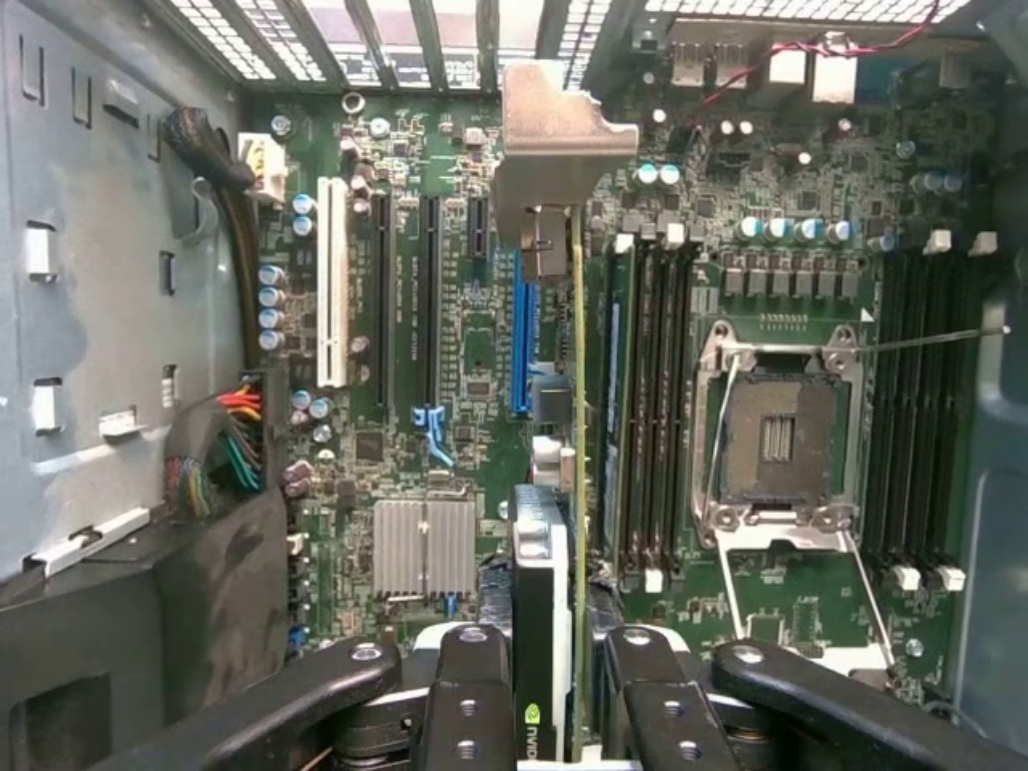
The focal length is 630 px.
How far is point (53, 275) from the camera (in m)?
0.158
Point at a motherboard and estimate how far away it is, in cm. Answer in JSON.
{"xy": [794, 233], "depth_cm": 27.6}
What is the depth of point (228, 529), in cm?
20.8
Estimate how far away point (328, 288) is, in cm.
26.3
